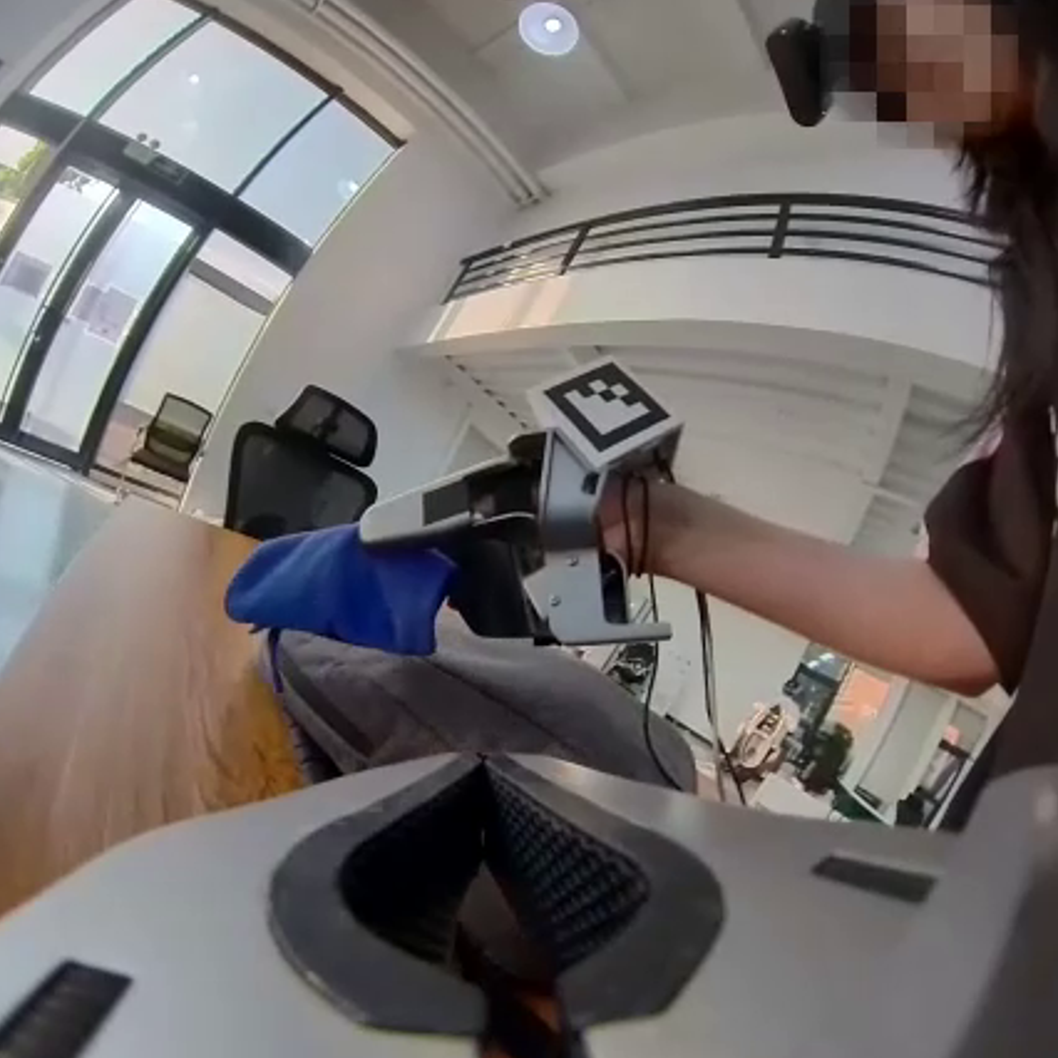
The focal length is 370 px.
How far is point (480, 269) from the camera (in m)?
3.257
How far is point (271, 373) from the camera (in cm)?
288.7
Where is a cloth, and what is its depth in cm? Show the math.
Position in the image: (319, 584)
Endpoints: (330, 635), (352, 526)
Apparent size = √((352 - 330)² + (635 - 526)²) = 111 px
True size ≈ 7.0 cm
Distance from the camera = focal length · true size / apparent size = 370 · 7.0 / 111 = 23.3 cm
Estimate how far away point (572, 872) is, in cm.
6.5
